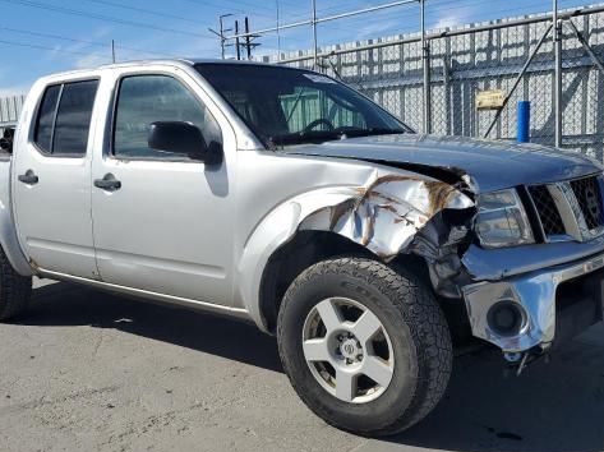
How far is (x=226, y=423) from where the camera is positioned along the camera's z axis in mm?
3573

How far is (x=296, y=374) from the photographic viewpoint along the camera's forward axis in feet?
11.4

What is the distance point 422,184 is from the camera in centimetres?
304

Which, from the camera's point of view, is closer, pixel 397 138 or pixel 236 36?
pixel 397 138

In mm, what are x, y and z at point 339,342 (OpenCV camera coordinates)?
(178, 563, 3381)

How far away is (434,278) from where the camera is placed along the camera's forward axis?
9.96 ft

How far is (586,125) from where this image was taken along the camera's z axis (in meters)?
9.17

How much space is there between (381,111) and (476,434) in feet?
7.80

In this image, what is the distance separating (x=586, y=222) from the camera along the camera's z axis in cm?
353

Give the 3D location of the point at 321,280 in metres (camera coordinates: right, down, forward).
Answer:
(0.09, 0.26, 3.32)

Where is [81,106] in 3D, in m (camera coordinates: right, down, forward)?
(-1.50, -0.81, 4.75)

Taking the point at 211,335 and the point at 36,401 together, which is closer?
the point at 36,401

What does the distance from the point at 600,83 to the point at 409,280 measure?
276 inches

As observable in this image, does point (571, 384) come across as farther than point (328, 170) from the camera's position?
Yes

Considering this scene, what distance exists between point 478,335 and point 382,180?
2.58 ft

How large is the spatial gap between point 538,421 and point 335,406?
1023 mm

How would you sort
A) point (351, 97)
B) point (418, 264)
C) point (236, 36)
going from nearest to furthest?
point (418, 264) → point (351, 97) → point (236, 36)

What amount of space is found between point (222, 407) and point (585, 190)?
221 centimetres

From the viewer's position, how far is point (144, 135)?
4.29 m

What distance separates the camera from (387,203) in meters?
3.12

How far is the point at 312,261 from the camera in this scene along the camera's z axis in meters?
3.67

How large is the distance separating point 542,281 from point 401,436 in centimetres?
99

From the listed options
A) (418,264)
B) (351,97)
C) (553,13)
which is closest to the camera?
(418,264)
